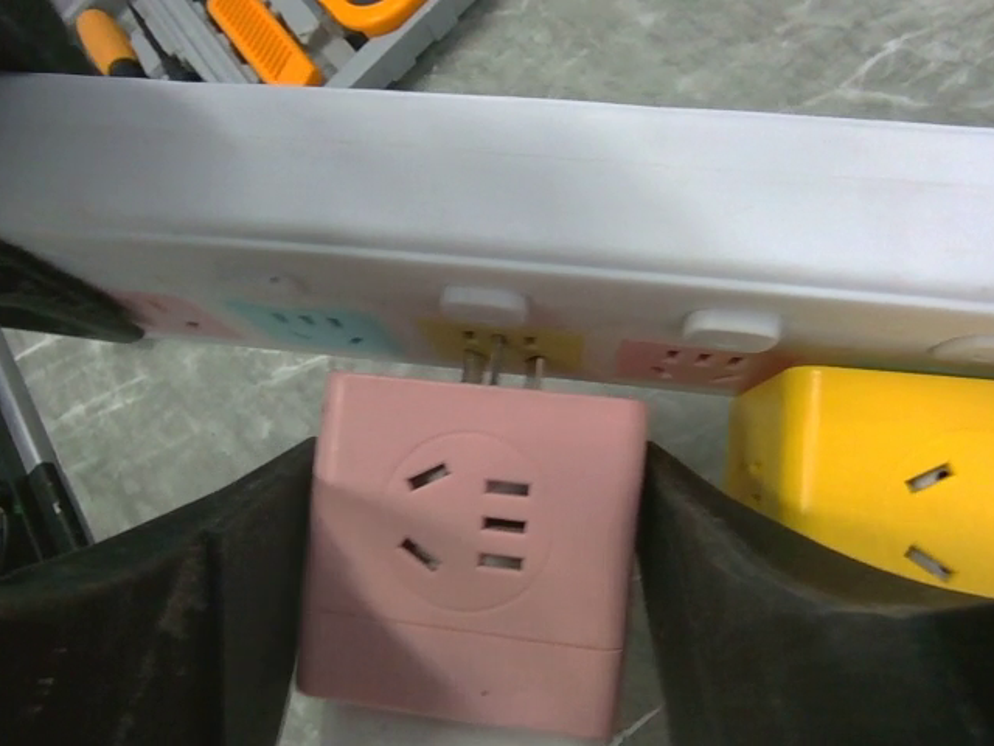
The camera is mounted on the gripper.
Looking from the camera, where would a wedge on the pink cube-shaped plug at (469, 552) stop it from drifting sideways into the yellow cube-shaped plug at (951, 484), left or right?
right
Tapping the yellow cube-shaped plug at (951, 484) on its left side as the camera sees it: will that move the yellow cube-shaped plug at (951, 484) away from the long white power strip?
yes
